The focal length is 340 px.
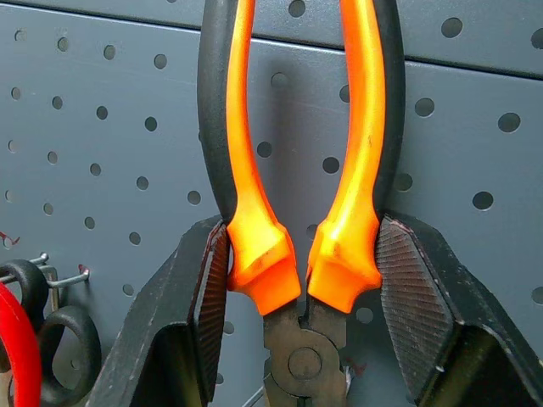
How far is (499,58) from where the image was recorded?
4.09 inches

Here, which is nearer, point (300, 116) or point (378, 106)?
point (378, 106)

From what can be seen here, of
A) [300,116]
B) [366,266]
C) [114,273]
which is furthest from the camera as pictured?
[114,273]

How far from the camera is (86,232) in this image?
0.509 feet

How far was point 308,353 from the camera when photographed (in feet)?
0.289

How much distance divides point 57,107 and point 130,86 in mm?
41

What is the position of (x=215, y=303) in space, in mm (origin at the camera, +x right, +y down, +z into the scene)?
(-11, 22, 74)

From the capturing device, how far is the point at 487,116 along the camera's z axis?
10.7 cm

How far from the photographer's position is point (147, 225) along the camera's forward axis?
0.471 ft

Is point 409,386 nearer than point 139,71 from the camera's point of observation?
Yes

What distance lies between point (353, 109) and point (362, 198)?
0.023m

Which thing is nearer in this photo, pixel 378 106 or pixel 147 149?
pixel 378 106

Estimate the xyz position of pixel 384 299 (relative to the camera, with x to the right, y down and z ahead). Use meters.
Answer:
(0.031, 0.026, 0.087)

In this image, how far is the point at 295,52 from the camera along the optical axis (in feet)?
0.388

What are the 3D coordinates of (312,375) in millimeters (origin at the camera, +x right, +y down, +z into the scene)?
(12, 46, 89)

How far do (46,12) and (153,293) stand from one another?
0.487 ft

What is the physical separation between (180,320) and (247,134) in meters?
0.044

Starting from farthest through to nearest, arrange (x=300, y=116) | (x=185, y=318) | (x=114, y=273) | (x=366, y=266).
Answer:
(x=114, y=273) > (x=300, y=116) > (x=366, y=266) > (x=185, y=318)

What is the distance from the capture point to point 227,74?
7.7 centimetres

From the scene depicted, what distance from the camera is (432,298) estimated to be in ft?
0.213

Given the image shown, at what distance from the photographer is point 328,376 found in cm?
8.8

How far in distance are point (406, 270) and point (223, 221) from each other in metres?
0.045

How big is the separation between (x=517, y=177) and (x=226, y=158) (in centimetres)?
9.5
